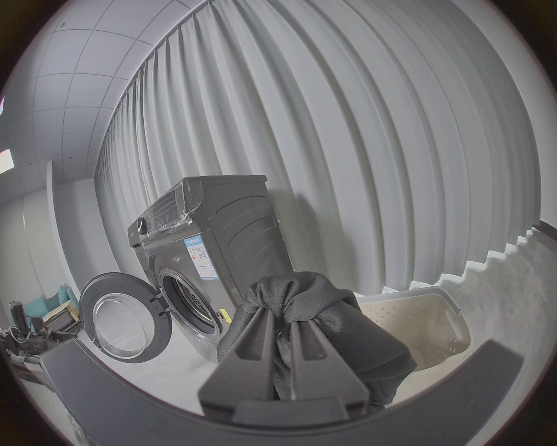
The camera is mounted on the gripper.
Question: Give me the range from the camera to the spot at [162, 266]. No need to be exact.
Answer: 46 centimeters

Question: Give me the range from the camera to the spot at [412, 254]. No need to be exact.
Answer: 64 centimeters

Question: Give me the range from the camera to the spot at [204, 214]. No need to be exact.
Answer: 32 centimeters

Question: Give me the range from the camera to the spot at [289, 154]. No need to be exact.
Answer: 74 centimeters

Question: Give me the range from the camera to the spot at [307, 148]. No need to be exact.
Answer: 70 centimeters

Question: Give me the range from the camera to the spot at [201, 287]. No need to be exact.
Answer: 36 centimeters

